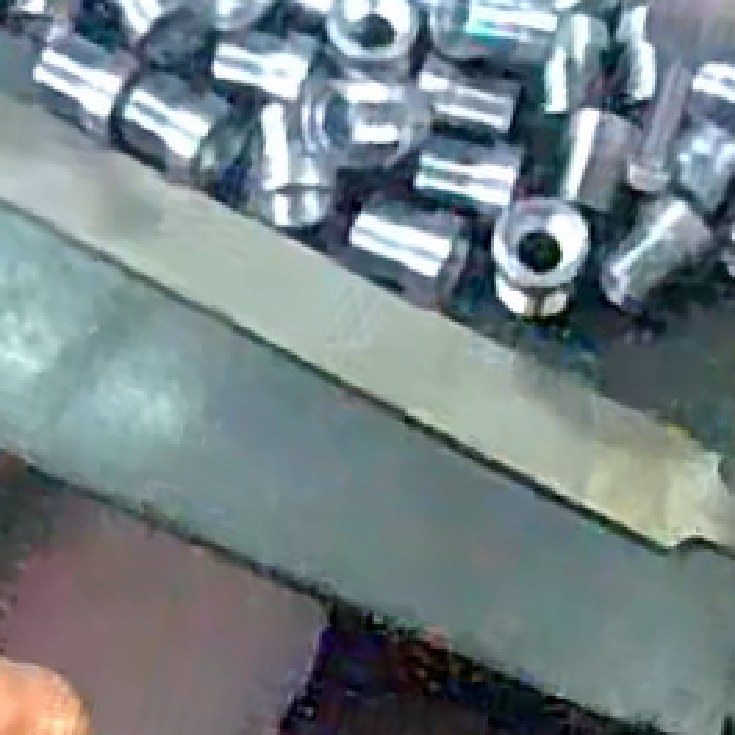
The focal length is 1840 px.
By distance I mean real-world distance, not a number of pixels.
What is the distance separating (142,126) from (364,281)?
6.0 centimetres

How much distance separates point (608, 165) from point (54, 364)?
13.1cm

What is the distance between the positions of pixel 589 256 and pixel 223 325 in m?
0.08

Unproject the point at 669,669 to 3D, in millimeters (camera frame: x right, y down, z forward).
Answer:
(63, 63, 379)

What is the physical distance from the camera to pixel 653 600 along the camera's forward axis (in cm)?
38.4

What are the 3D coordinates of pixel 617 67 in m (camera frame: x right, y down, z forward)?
(0.057, -0.068, 0.418)

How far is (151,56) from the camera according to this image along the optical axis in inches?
16.52

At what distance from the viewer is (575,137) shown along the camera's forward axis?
0.41 metres

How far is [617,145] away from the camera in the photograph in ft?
1.34

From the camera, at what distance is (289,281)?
1.359ft

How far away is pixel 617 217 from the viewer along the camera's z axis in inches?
16.00

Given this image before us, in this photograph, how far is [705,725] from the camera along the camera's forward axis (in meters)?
0.37

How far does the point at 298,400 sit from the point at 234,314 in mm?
25

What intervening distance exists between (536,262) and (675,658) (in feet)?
0.30

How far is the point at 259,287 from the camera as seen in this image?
0.41m

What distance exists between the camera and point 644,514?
38.7cm

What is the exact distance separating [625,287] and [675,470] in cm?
4.2

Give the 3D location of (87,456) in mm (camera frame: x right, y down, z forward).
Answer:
(-61, 19, 405)
